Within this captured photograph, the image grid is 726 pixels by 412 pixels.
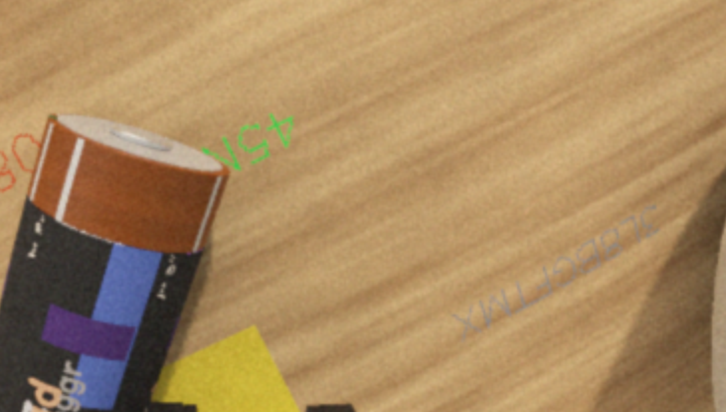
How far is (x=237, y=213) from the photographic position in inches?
5.25

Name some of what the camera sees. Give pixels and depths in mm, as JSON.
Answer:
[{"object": "battery", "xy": [94, 295], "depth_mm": 97}]

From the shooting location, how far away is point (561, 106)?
14.5cm

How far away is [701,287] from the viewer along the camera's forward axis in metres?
0.167

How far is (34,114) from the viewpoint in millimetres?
119

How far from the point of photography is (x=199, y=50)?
0.124 meters
